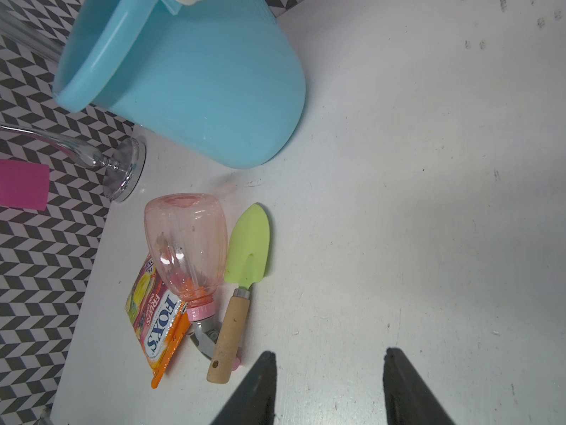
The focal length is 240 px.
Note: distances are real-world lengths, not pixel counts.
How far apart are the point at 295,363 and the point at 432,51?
308mm

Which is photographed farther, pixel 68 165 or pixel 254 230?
pixel 68 165

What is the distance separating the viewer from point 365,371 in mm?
180

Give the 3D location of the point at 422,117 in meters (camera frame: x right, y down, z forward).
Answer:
(0.128, -0.081, 0.206)

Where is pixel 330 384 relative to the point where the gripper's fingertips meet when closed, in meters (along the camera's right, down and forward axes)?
(0.029, 0.083, 0.103)

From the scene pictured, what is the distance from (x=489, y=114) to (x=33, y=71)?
83.7cm

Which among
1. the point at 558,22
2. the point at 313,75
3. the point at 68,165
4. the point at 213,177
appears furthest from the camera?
the point at 68,165

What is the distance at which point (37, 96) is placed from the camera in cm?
59.5

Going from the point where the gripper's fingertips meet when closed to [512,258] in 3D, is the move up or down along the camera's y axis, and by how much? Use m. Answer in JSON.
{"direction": "up", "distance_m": 0.025}

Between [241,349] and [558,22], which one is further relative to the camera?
[241,349]

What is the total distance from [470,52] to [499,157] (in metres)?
0.099

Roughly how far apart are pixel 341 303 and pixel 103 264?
1.837 feet

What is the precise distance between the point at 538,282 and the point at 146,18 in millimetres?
293

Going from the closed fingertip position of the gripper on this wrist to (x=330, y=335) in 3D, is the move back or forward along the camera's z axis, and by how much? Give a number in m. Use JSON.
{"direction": "forward", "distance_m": 0.113}

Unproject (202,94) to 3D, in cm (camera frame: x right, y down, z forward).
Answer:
(-6.7, -9.6, 21.9)

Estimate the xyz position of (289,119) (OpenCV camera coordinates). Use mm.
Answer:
(11, -101, 283)

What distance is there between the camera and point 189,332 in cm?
33.0

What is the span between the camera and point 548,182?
14.0 centimetres

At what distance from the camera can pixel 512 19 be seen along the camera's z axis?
0.181 metres

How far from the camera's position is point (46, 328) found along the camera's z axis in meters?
0.575

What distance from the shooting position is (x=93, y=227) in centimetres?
64.3

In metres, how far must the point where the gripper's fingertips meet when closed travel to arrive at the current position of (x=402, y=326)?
0.118

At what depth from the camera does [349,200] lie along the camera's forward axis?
22.7 centimetres

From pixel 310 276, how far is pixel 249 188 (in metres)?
0.145

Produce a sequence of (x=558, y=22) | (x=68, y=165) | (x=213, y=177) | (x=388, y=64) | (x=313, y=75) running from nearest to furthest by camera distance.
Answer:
(x=558, y=22) → (x=388, y=64) → (x=313, y=75) → (x=213, y=177) → (x=68, y=165)

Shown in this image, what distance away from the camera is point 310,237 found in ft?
0.805

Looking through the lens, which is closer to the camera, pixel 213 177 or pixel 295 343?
pixel 295 343
